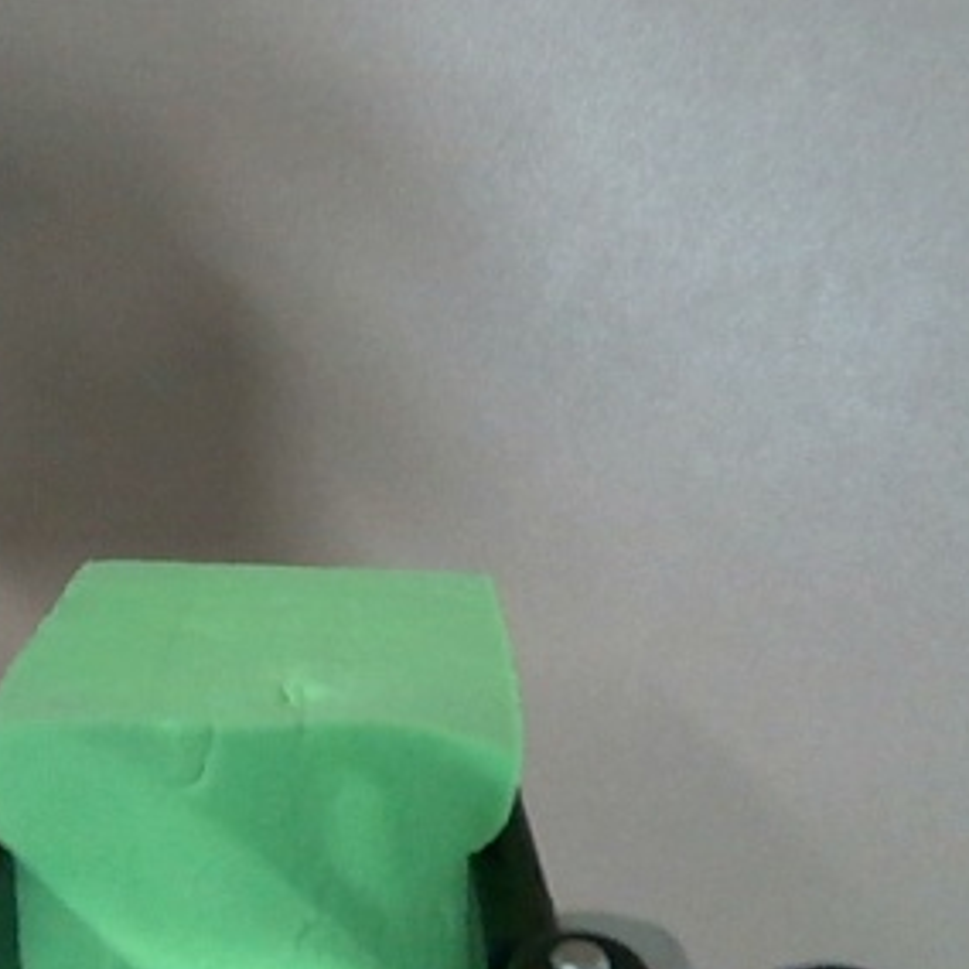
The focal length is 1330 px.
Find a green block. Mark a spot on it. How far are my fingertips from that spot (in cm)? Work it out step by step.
Where the fingertips would meet: pixel (252, 837), depth ≈ 16.4 cm
Green block: pixel (250, 769), depth ≈ 13.5 cm
Forward = object depth − fingertip depth = 13.5 − 16.4 = -2.9 cm
Right of the fingertips ≈ 0.2 cm
Down from the fingertips ≈ -1.8 cm
Distance = √(forward² + right² + down²) = √((-2.9)² + 0.2² + (-1.8)²) = 3.4 cm
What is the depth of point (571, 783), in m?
0.300
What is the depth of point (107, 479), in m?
0.292
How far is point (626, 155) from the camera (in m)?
0.273
